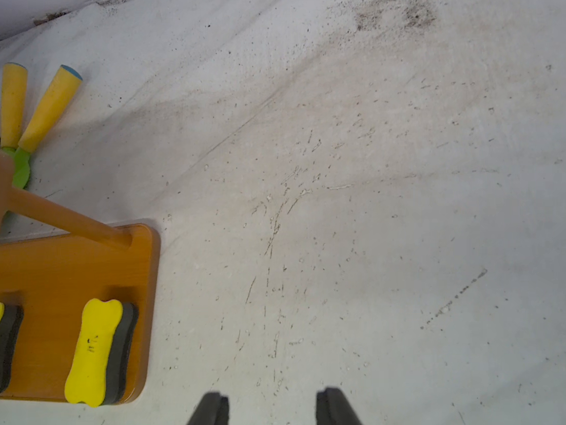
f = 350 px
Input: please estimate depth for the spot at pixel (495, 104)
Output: 261 millimetres
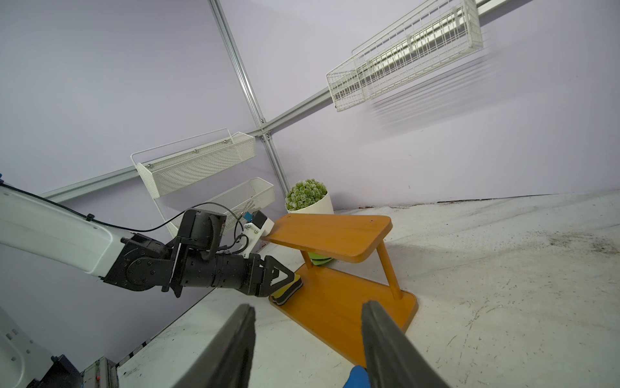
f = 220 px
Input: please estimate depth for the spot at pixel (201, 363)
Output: 63 millimetres
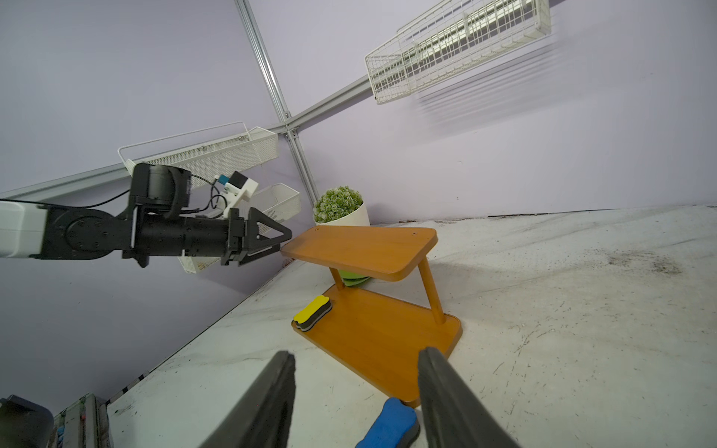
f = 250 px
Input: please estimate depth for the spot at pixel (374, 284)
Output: 531 millimetres
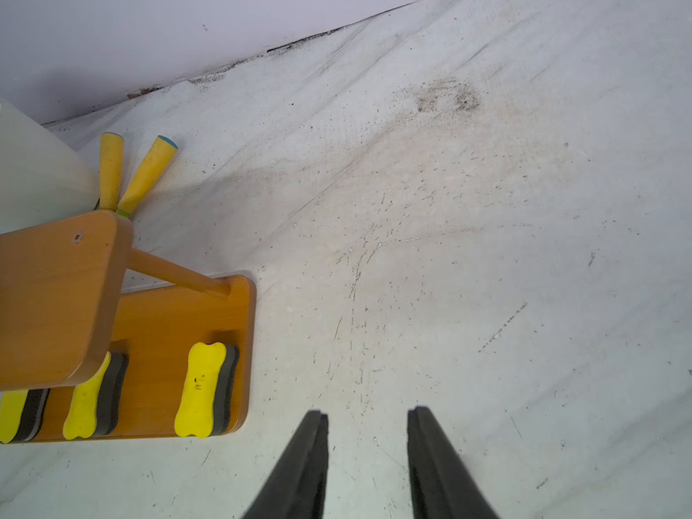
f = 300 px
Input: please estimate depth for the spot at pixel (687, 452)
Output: 181 millimetres
